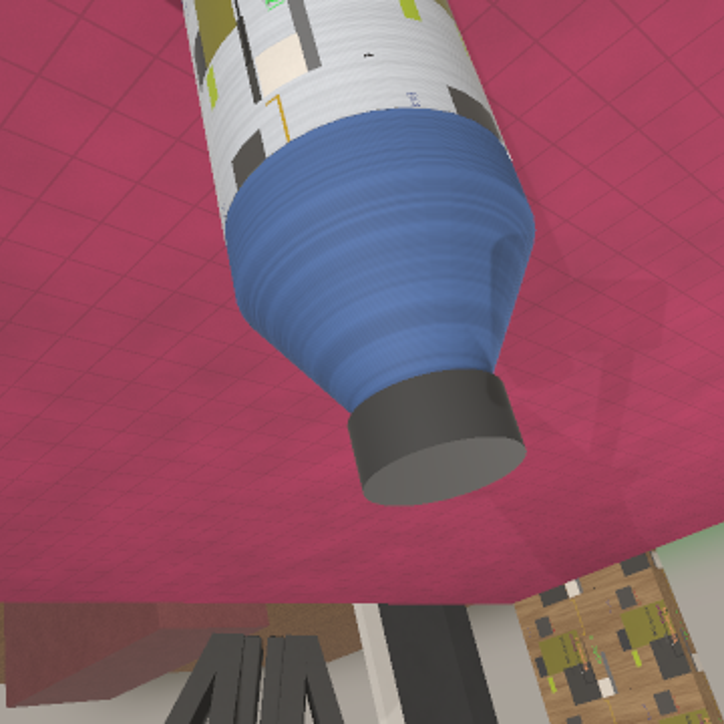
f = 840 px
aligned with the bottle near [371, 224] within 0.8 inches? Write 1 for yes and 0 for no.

0

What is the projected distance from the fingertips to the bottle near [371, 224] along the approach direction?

2.4 inches.

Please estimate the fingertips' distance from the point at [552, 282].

11.9 inches.

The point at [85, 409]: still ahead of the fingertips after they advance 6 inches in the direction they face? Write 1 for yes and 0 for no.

1

